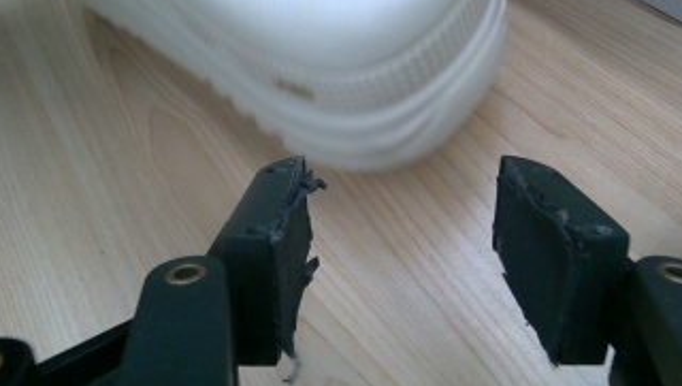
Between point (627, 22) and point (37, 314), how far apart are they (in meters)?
0.286

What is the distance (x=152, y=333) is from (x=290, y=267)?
0.026 m

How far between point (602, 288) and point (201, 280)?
6.1 centimetres

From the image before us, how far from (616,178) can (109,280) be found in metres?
0.209

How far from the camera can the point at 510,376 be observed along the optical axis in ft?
0.496

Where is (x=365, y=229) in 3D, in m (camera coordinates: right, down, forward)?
(0.010, 0.014, 0.185)

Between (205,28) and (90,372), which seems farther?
(205,28)

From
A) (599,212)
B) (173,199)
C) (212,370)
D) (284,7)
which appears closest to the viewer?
(212,370)

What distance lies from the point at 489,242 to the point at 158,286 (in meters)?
0.131

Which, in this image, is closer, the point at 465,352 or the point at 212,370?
the point at 212,370

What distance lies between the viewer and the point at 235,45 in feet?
0.465

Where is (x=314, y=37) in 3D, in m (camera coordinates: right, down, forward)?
(-0.007, -0.042, 0.124)

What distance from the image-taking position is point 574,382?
0.146m

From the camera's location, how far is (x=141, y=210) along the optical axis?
213 millimetres

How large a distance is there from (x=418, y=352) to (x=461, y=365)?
0.048 ft

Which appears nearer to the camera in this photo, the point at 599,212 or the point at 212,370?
the point at 212,370

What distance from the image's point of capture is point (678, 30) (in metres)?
0.189

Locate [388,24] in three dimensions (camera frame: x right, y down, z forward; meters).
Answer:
(0.013, -0.045, 0.122)

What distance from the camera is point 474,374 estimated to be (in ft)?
0.505

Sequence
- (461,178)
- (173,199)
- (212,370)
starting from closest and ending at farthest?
(212,370)
(461,178)
(173,199)

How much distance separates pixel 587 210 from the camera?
0.246 feet

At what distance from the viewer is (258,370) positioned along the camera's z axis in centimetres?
17.1

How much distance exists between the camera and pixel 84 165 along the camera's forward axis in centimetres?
23.3
